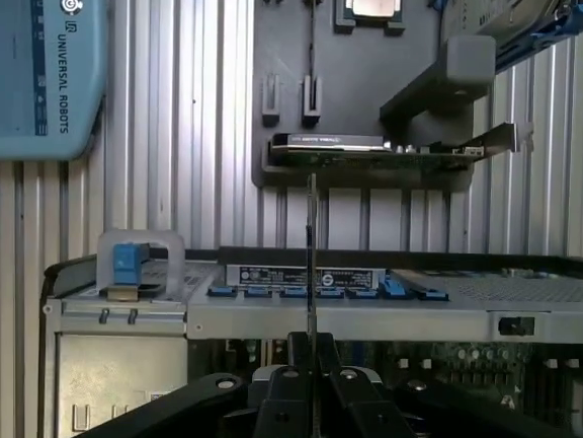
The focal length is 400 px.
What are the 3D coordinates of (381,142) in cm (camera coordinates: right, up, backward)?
(6.6, 5.6, -29.6)

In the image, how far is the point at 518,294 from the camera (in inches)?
10.14

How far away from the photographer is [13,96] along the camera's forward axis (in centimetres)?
31.9

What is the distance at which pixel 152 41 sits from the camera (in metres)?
0.360

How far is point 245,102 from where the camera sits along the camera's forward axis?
368mm

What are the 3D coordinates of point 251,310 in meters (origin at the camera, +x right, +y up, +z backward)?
(-0.020, -0.046, -0.199)

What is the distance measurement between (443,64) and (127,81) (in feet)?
0.886

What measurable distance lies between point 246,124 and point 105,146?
0.130 m

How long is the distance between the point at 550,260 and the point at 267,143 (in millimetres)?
282

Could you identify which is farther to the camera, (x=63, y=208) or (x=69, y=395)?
(x=63, y=208)

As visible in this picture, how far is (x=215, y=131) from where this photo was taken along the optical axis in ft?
1.199

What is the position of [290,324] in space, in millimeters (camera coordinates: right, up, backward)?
(0, -53, -200)

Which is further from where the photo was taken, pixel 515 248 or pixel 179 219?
pixel 515 248

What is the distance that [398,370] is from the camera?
35.7 cm

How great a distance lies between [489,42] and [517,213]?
8.24 inches

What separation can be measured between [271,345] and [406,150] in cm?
19.4

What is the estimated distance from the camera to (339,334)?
20.2 cm

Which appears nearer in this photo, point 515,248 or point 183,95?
point 183,95

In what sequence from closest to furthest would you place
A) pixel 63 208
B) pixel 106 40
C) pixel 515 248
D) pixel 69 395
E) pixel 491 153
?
pixel 69 395 → pixel 491 153 → pixel 106 40 → pixel 63 208 → pixel 515 248

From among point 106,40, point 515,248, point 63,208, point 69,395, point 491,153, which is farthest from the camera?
point 515,248

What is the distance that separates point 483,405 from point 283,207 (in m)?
0.289

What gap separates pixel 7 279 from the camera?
0.349 meters

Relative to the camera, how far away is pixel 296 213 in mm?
372
